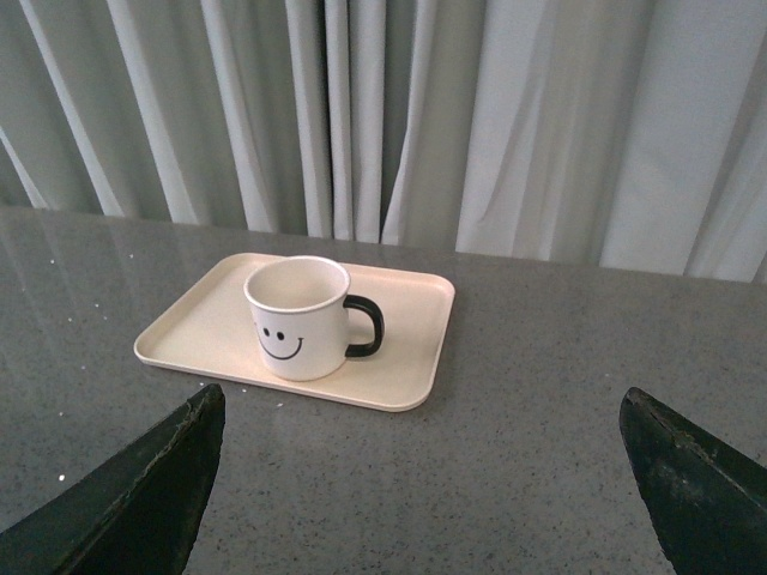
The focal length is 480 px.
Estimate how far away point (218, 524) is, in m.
0.330
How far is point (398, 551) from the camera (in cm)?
31.2
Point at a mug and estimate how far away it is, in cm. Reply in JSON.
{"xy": [302, 346], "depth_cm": 41.5}
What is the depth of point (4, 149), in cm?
78.6
